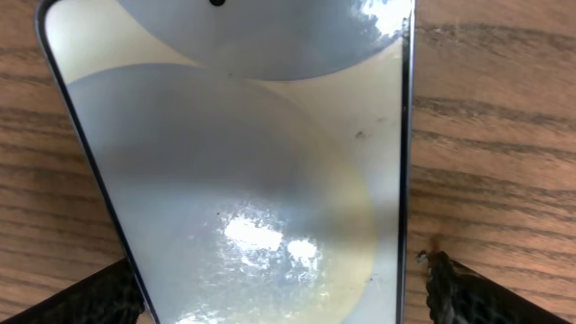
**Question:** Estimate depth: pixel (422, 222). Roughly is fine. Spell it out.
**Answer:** nine centimetres

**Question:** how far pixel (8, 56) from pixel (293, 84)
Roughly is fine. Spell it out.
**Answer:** seven centimetres

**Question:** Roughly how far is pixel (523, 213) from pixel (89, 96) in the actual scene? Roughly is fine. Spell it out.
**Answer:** twelve centimetres

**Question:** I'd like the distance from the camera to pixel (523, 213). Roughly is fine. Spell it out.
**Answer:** nine centimetres

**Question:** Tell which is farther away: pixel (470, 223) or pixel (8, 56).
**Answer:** pixel (470, 223)

